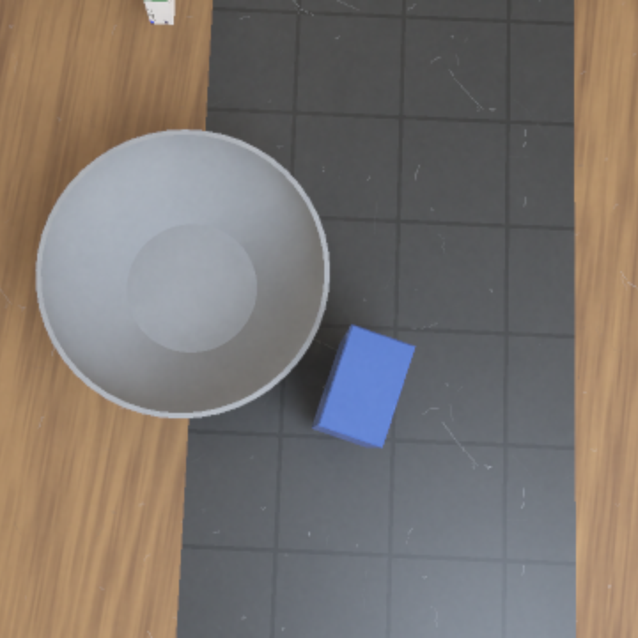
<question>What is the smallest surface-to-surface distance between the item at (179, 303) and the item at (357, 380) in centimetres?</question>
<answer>1.4</answer>
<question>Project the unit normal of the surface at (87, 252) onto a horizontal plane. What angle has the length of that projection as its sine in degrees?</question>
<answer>49</answer>
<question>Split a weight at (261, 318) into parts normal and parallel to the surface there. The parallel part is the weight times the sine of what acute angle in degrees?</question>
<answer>40</answer>
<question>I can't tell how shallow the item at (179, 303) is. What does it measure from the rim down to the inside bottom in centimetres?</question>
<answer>4.7</answer>
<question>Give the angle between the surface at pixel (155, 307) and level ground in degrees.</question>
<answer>0</answer>
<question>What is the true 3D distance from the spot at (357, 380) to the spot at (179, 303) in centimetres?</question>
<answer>12.2</answer>
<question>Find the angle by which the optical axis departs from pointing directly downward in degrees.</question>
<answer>9</answer>
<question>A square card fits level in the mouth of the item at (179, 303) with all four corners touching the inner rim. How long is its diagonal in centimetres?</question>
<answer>13.7</answer>
